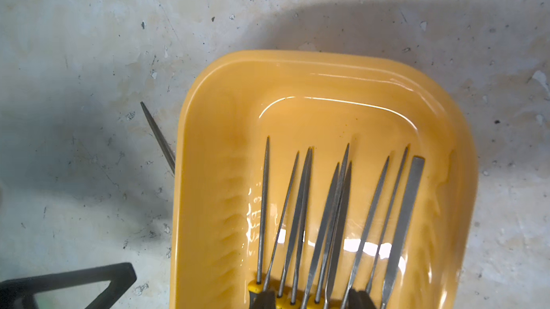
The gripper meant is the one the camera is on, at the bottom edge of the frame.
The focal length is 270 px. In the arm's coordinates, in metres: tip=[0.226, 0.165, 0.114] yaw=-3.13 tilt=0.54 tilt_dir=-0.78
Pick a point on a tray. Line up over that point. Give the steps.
Tray: pixel (320, 100)
Spot straight below the gripper: (362, 216)
Offset right in the image ≈ -0.032 m
Offset up in the image ≈ 0.079 m
Image right, in the arm's axes = (cos(yaw), sin(yaw)) = (cos(-3.13), sin(-3.13)) = (-1.000, -0.012)
Image up, in the arm's axes = (-sin(yaw), cos(yaw)) = (0.012, -1.000)
Move = offset right × image right + offset up × image up = -0.032 × (-1.000, -0.012) + 0.079 × (0.012, -1.000) = (0.033, -0.079) m
Target = tip + move = (0.226, 0.165) + (0.033, -0.079) = (0.259, 0.086) m
Distance to move = √(0.033² + (-0.079)²) = 0.086 m
Lined up already (within 0.02 m)? 0.086 ≥ 0.02, so no
